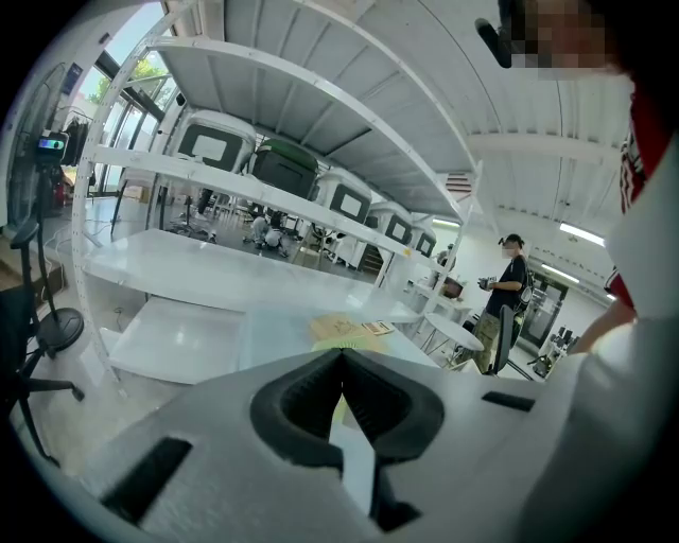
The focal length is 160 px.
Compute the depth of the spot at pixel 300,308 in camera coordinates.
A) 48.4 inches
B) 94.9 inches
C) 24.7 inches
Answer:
C
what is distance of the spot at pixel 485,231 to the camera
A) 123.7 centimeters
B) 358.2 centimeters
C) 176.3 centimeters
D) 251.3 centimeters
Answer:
B
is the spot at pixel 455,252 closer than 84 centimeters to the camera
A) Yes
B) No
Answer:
B
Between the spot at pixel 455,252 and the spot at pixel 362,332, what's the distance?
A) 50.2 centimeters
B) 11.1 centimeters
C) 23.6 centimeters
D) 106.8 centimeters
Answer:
D
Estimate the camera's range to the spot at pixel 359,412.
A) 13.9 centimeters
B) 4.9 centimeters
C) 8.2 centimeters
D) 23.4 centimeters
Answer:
C
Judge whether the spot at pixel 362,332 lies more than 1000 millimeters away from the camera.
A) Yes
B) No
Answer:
B
